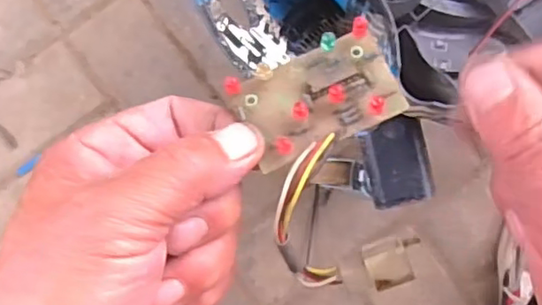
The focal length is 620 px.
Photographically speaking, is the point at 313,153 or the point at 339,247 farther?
the point at 339,247

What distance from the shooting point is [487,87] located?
8.21 inches

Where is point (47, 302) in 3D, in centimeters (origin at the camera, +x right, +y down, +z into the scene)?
(-6.9, 4.6, 19.0)

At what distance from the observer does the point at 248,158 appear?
22.1 cm

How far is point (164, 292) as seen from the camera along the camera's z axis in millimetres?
220

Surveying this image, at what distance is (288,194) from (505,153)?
0.246ft

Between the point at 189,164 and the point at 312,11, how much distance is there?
0.328 meters

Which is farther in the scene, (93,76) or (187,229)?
(93,76)

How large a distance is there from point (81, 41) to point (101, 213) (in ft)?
1.841

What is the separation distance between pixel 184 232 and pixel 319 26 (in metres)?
0.328

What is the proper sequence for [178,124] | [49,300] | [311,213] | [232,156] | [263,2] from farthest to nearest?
[311,213]
[263,2]
[178,124]
[232,156]
[49,300]

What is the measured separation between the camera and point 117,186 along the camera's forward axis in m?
0.202

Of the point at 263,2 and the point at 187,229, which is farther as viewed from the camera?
the point at 263,2

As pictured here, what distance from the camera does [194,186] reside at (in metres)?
0.208

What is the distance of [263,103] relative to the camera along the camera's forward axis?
23.5 cm

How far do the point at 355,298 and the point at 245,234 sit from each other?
0.461 ft

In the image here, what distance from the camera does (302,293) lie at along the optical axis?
69.6cm

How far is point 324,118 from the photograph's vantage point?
228mm

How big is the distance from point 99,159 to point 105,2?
51.4 centimetres

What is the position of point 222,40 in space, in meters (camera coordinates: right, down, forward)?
(-0.031, -0.071, 0.390)

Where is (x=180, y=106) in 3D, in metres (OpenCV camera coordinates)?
(-0.036, -0.018, 0.244)

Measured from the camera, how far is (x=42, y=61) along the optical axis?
717 mm

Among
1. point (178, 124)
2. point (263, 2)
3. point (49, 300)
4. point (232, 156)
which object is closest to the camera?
point (49, 300)
